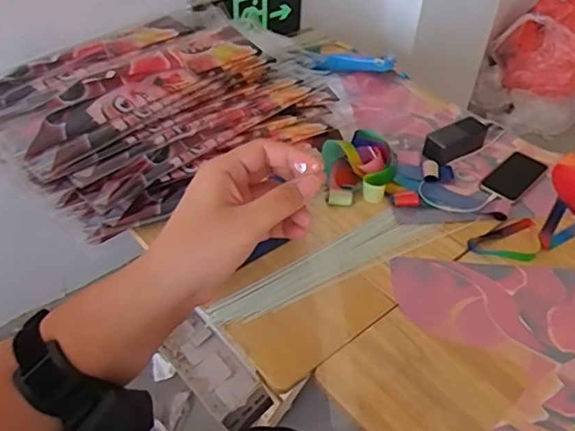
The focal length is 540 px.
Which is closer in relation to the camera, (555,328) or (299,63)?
(555,328)

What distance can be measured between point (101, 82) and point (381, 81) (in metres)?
0.626

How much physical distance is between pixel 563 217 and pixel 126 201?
2.490ft

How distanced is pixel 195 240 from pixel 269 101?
75.0 cm

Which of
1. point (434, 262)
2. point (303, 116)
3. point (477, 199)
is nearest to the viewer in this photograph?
point (434, 262)

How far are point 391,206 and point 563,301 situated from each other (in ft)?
1.013

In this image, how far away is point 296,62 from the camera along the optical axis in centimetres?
116.1

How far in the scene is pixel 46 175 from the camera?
86.5cm

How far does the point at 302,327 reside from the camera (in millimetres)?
777

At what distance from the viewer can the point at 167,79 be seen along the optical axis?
1.009 meters

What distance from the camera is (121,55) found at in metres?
1.034

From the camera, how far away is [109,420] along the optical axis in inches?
13.66

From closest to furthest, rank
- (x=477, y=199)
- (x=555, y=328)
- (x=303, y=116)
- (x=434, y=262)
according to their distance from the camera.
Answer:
(x=555, y=328) → (x=434, y=262) → (x=477, y=199) → (x=303, y=116)

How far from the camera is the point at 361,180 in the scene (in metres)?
0.976

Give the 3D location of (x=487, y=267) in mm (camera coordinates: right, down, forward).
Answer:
(323, 84, 874)

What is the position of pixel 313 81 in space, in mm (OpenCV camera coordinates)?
(55, -281, 1139)

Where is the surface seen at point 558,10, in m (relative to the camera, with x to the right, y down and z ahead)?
(0.970, -0.735, 1.936)

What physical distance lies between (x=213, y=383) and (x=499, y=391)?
1.348 feet

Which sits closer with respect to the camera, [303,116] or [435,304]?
[435,304]

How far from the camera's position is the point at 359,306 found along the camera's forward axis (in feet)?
2.662

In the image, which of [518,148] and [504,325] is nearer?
[504,325]

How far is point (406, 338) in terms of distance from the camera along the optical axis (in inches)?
30.66

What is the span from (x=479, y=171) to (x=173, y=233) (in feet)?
2.701
